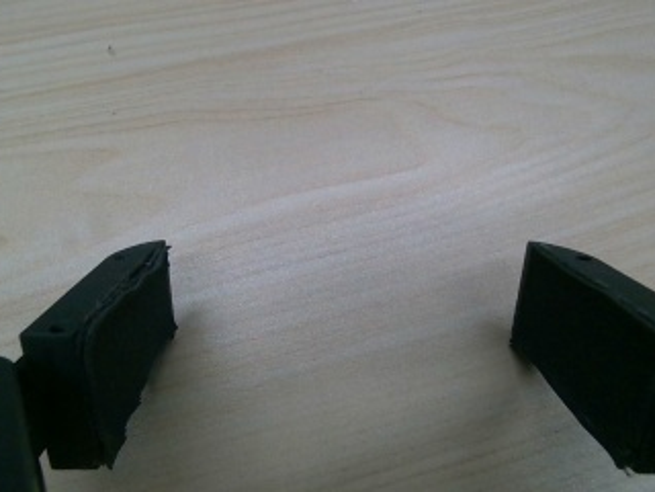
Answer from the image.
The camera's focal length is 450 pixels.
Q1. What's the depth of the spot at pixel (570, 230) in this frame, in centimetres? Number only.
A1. 12.0

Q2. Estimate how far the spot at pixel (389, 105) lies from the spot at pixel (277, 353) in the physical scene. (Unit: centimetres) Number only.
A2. 8.3

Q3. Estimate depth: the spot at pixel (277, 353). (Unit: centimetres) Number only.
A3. 10.2

